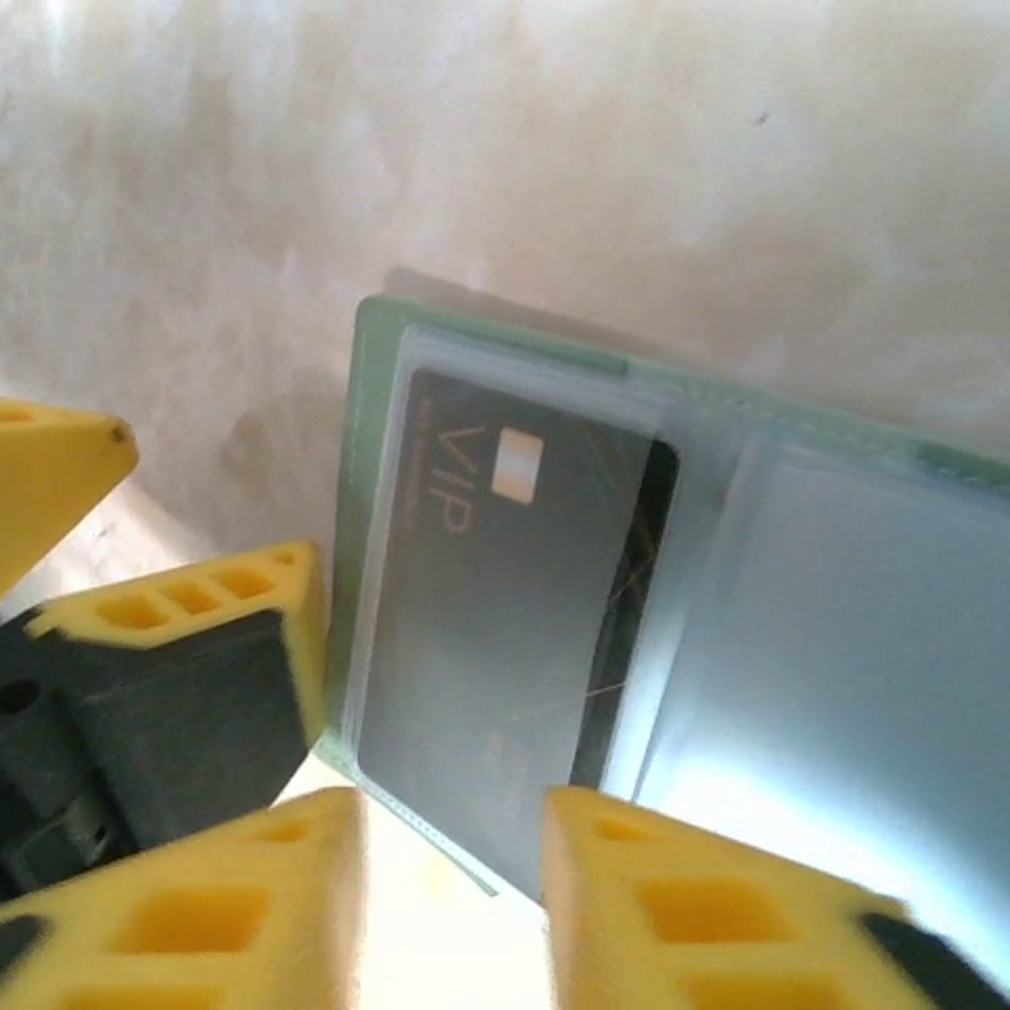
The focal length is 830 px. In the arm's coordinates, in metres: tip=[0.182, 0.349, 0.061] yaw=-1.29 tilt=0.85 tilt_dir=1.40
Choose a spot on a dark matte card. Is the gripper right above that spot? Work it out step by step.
Dark matte card: pixel (491, 611)
Where the gripper would land: (671, 721)
Error right in the image: about -0.033 m
Error up in the image: about 0.012 m
Image right, in the arm's axes = (cos(yaw), sin(yaw)) = (cos(-1.29), sin(-1.29)) = (0.277, -0.961)
Image up, in the arm's axes = (-sin(yaw), cos(yaw)) = (0.961, 0.277)
Move = error right * image right + error up * image up = -0.033 * (0.277, -0.961) + 0.012 * (0.961, 0.277) = (0.002, 0.035) m
Goal = tip + move = (0.182, 0.349) + (0.002, 0.035) = (0.184, 0.384) m
Length of the move = sqrt(0.002^2 + 0.035^2) = 0.035 m
Lined up (within 0.02 m)? 0.035 >= 0.02, so no
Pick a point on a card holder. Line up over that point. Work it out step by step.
Card holder: pixel (870, 632)
Where the gripper would land: (671, 721)
Error right in the image: about 0.027 m
Error up in the image: about 0.018 m
Image right, in the arm's axes = (cos(yaw), sin(yaw)) = (cos(-1.29), sin(-1.29)) = (0.277, -0.961)
Image up, in the arm's axes = (-sin(yaw), cos(yaw)) = (0.961, 0.277)
Move = error right * image right + error up * image up = 0.027 * (0.277, -0.961) + 0.018 * (0.961, 0.277) = (0.025, -0.021) m
Goal = tip + move = (0.182, 0.349) + (0.025, -0.021) = (0.207, 0.328) m
Length of the move = sqrt(0.025^2 + (-0.021)^2) = 0.033 m
Lined up before moving (within 0.02 m)? 0.033 >= 0.02, so no
